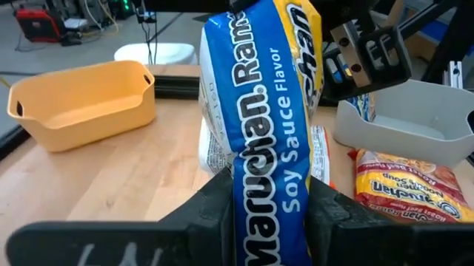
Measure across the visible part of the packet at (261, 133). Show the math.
True size ≈ 3.4 cm
Opposite edges: (212, 133), (309, 133)
Size in pixels = 309 - 212 = 97 px
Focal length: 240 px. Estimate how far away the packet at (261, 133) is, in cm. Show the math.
Distance = focal length · true size / size in pixels = 240 · 3.4 / 97 = 8.4 cm
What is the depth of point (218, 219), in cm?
6.1
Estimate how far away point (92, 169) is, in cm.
34.7
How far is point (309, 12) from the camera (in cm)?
9.3
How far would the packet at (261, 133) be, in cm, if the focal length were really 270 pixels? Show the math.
Distance = focal length · true size / size in pixels = 270 · 3.4 / 97 = 9.5 cm
